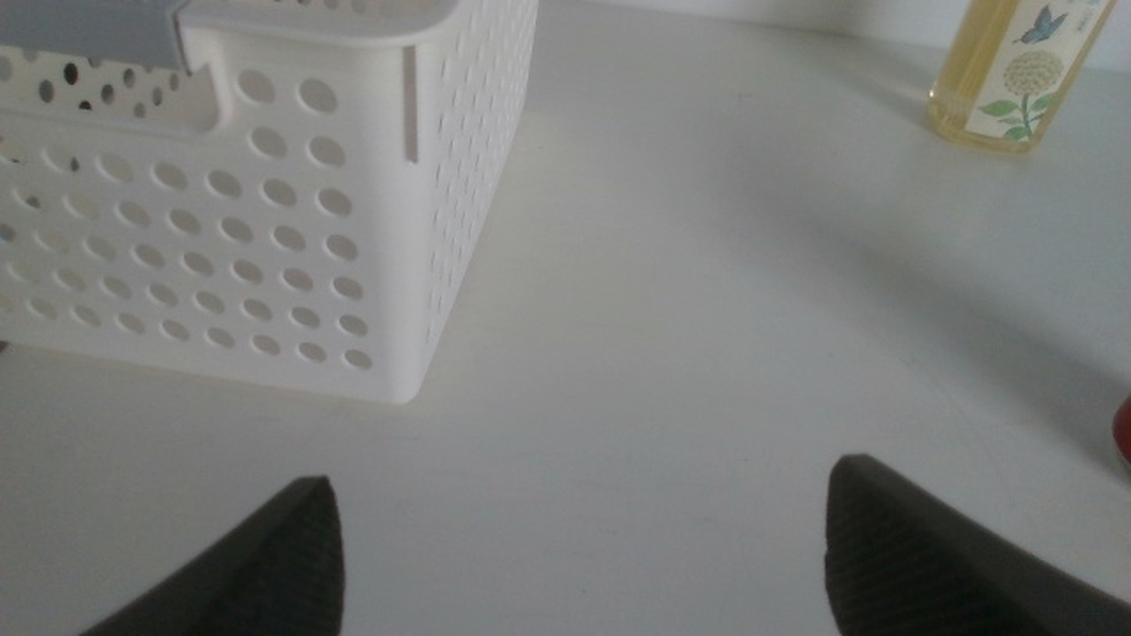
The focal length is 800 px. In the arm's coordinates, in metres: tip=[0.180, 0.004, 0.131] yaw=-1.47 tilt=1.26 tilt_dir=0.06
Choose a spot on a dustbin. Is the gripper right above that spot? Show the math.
Dustbin: pixel (303, 230)
Where the gripper would land: below the picture
Error right in the picture ≈ -0.074 m
Error up in the picture ≈ 0.120 m
Picture right, in the arm's axes = (cos(yaw), sin(yaw)) = (cos(-1.47), sin(-1.47)) = (0.101, -0.995)
Picture up, in the arm's axes = (-sin(yaw), cos(yaw)) = (0.995, 0.101)
Move = error right · picture right + error up · picture up = -0.074 · (0.101, -0.995) + 0.120 · (0.995, 0.101) = (0.112, 0.086) m
Target = tip + move = (0.180, 0.004) + (0.112, 0.086) = (0.292, 0.090) m
Length of the move = √(0.112² + 0.086²) = 0.141 m
Lined up (within 0.02 m)? 0.141 ≥ 0.02, so no
